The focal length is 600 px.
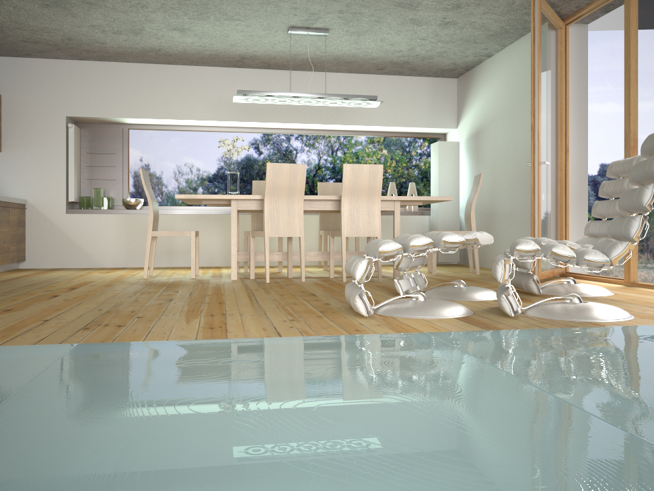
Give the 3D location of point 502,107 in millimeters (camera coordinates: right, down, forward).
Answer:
(1952, -1531, 6583)

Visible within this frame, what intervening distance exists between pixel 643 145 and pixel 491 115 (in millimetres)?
3787

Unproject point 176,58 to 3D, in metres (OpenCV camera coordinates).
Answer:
(-1.75, -2.18, 6.90)

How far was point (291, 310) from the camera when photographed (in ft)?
11.0

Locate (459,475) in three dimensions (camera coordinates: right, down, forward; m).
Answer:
(0.24, 0.42, 1.10)

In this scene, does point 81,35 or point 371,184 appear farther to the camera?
point 81,35

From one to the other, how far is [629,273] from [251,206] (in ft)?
10.5

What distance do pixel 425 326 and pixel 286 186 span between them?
2.62m

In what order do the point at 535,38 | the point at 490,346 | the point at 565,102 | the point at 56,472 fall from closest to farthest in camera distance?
the point at 56,472, the point at 490,346, the point at 535,38, the point at 565,102

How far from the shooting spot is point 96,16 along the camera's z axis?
5.54 m

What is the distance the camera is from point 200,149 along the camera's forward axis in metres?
7.68

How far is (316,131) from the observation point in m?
7.92

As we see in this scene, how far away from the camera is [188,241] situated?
23.8 ft

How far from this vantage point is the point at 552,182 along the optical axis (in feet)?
17.6

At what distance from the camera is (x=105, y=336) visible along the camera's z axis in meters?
2.52

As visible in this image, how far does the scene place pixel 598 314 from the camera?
2.95m

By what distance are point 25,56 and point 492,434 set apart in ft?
23.6

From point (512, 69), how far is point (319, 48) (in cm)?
210

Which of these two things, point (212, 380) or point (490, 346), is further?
point (490, 346)

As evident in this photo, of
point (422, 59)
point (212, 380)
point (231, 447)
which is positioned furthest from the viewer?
point (422, 59)

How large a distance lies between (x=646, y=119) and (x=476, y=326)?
9.41ft

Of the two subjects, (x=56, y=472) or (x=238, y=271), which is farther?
(x=238, y=271)

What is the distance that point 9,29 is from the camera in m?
5.92
